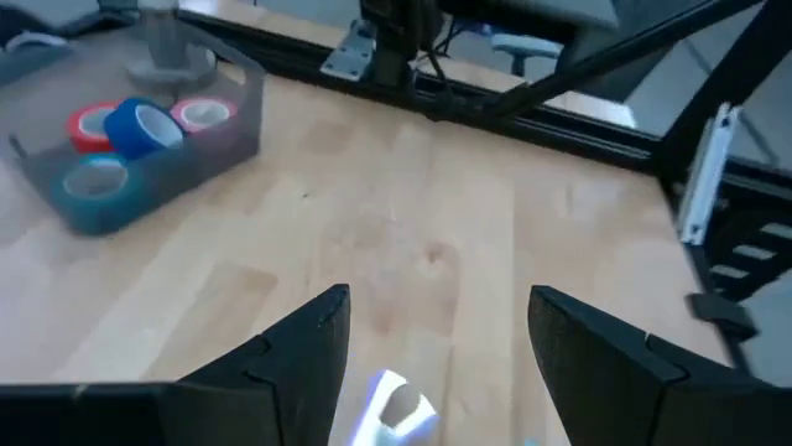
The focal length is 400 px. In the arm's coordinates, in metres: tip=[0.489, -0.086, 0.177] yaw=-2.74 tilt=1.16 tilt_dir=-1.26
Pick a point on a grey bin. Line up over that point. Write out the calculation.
Grey bin: at (224, 138)
Where the gripper would land: below the picture
Gap right in the picture ~ -0.141 m
Gap up in the picture ~ 0.244 m
Picture right, in the arm's axes = (cos(yaw), sin(yaw)) = (cos(-2.74), sin(-2.74)) = (-0.920, -0.391)
Picture up, in the arm's axes = (-sin(yaw), cos(yaw)) = (0.391, -0.920)
Move = gap right * picture right + gap up * picture up = -0.141 * (-0.920, -0.391) + 0.244 * (0.391, -0.920) = (0.225, -0.169) m
Target = tip + move = (0.489, -0.086) + (0.225, -0.169) = (0.714, -0.255) m
Length of the move = sqrt(0.225**2 + (-0.169)**2) = 0.281 m
Lined up already (within 0.02 m)? 0.281 >= 0.02, so no
